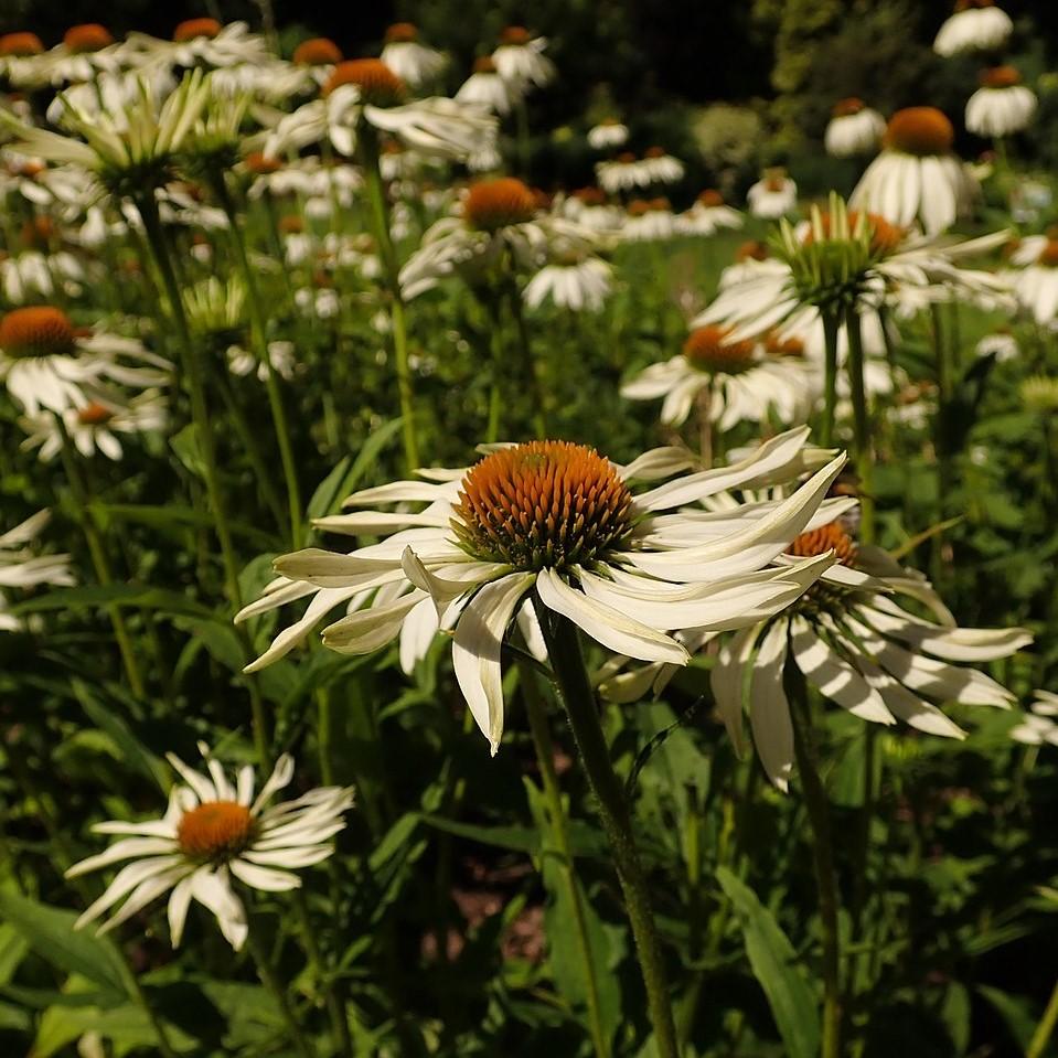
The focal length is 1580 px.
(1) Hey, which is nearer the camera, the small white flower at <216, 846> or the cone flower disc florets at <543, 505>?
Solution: the cone flower disc florets
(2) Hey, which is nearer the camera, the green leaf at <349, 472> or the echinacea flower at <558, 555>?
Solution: the echinacea flower
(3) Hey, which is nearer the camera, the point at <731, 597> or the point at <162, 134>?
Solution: the point at <731, 597>
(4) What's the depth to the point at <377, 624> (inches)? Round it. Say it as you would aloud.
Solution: eleven inches
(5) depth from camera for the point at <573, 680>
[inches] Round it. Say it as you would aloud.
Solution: twelve inches
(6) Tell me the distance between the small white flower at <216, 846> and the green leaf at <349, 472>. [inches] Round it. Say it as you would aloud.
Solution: four inches
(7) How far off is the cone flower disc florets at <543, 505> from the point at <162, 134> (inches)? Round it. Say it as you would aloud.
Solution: seven inches
